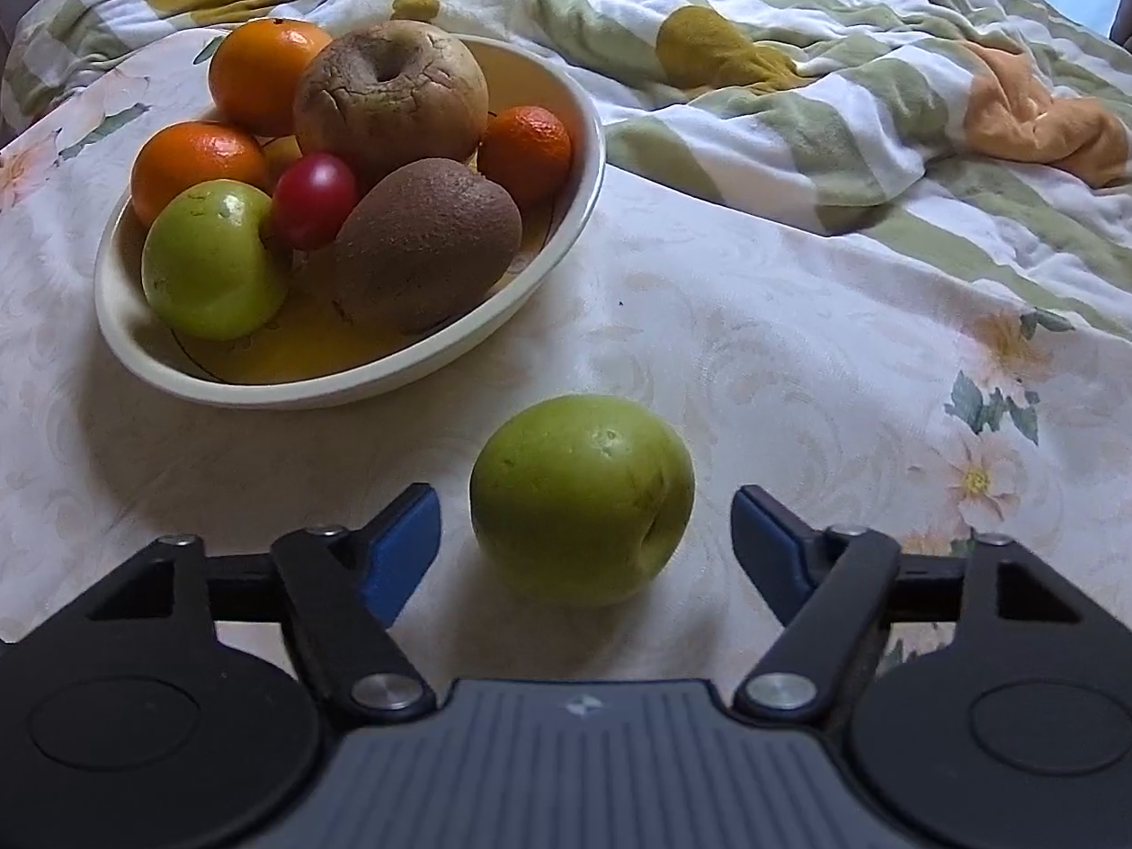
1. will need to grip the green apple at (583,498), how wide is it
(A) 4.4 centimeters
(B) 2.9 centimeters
A
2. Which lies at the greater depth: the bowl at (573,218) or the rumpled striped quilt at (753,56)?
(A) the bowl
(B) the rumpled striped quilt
B
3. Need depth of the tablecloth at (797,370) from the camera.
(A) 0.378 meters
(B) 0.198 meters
B
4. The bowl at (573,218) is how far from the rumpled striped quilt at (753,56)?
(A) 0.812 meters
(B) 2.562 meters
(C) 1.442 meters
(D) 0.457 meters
D
